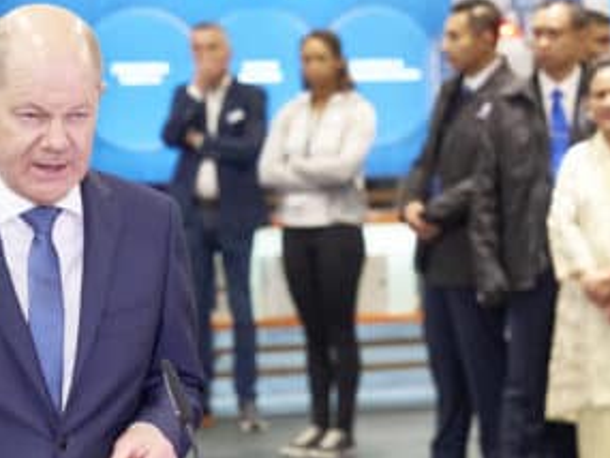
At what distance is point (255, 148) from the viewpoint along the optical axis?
10760mm

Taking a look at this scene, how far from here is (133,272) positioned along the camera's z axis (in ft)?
10.2

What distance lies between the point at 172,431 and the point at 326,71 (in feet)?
23.1

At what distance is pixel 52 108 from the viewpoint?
2.96m

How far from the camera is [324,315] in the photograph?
10.2m

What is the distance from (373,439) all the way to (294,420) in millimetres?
888

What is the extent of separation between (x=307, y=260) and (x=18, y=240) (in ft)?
23.3

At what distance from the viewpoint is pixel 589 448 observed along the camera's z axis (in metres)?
7.81

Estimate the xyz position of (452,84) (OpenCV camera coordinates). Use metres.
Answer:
(0.54, -0.53, 8.78)

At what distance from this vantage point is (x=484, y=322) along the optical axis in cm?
864

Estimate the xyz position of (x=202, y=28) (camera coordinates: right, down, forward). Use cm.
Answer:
(-47, -91, 1089)

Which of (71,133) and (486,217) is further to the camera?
(486,217)

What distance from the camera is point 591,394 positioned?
7.81 m

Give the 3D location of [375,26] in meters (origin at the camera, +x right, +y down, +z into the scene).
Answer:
(0.39, -1.12, 13.20)

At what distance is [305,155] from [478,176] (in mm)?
1764

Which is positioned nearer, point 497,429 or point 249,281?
point 497,429

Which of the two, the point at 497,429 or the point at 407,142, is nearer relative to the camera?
the point at 497,429

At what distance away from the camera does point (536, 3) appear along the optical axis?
10.9 m

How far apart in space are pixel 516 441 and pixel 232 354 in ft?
12.5

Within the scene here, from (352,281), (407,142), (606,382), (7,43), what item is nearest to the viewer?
(7,43)

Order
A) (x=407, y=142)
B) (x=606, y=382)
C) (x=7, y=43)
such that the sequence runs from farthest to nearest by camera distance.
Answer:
1. (x=407, y=142)
2. (x=606, y=382)
3. (x=7, y=43)

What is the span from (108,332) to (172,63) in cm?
983

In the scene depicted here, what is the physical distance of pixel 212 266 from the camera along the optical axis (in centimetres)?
1129
